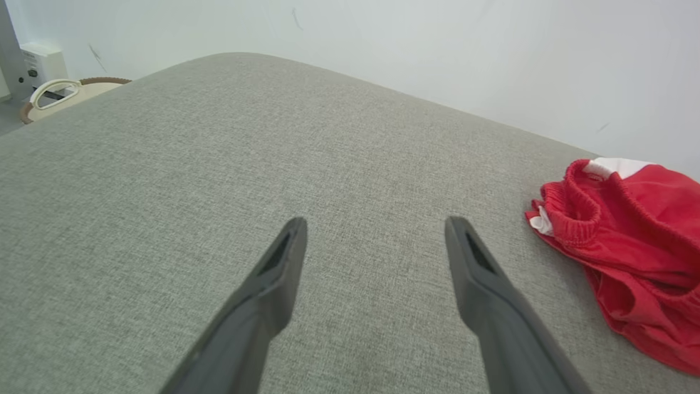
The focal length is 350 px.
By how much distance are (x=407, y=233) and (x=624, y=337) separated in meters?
0.135

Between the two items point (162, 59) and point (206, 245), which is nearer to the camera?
point (206, 245)

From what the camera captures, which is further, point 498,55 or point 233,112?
point 498,55

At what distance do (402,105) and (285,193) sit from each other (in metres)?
0.205

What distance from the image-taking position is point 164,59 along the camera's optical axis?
65.4cm

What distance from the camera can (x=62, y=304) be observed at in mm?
159

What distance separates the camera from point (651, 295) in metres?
0.174

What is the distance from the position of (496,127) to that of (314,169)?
24.7 centimetres

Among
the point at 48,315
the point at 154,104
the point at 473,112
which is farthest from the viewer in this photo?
the point at 473,112

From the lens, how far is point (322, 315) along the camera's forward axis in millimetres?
169

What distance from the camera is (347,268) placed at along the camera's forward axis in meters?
0.190

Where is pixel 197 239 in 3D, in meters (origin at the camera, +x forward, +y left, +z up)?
(0.191, 0.082, -0.023)

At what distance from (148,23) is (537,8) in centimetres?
64.6

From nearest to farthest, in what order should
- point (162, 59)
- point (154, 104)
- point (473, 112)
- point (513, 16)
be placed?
point (154, 104) < point (513, 16) < point (473, 112) < point (162, 59)

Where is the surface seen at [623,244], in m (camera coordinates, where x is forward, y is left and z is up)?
(0.190, -0.159, -0.028)

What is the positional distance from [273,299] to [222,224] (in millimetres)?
133

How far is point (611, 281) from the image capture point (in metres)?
0.185

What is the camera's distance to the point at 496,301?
6.9cm

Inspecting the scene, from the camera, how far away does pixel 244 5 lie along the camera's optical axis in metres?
0.570

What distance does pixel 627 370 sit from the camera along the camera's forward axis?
0.553 ft

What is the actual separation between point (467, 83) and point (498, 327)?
547 mm

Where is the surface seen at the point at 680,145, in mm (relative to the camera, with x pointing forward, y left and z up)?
(511, -531, 83)
